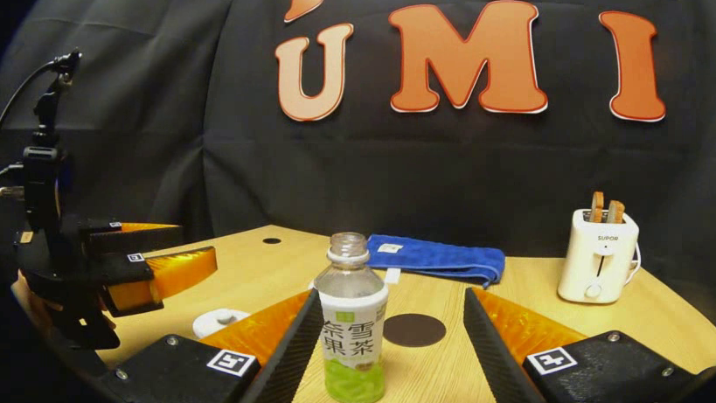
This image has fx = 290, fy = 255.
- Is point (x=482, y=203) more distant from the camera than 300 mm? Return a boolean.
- true
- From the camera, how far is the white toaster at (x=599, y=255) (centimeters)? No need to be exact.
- Roughly 30 cm.
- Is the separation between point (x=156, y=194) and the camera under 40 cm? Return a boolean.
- false
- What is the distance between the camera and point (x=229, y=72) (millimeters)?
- Close to 904 mm.
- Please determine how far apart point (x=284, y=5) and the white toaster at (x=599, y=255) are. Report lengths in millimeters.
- Straight line: 1184 mm.
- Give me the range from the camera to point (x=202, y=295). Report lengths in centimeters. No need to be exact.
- The depth is 43 cm.
